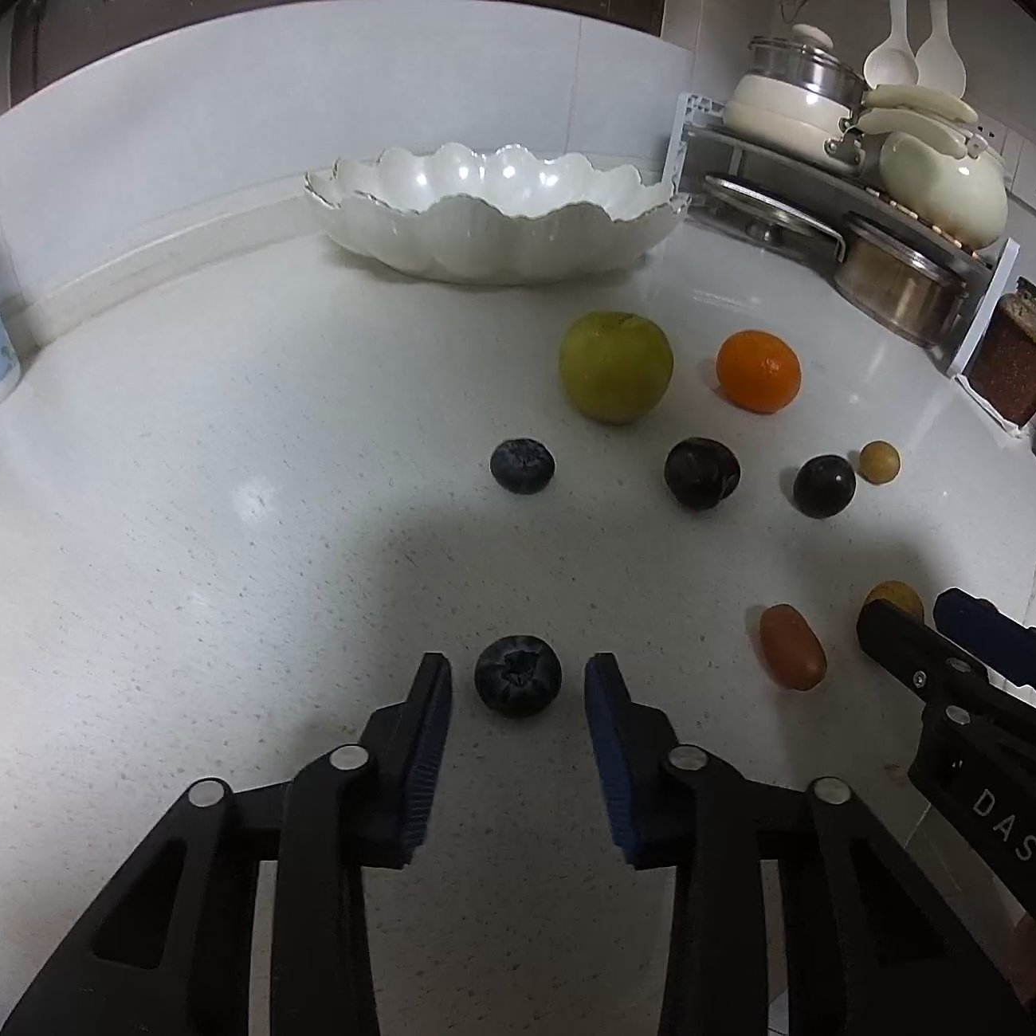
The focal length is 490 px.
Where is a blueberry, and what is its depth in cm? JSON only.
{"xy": [522, 466], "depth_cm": 16.8}
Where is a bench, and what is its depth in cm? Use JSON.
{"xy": [164, 558], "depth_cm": 14.6}
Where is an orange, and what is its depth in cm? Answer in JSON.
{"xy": [758, 370], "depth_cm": 20.4}
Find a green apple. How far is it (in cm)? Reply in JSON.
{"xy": [614, 364], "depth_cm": 17.4}
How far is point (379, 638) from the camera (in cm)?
13.8
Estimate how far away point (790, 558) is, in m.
0.17
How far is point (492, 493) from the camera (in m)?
0.17
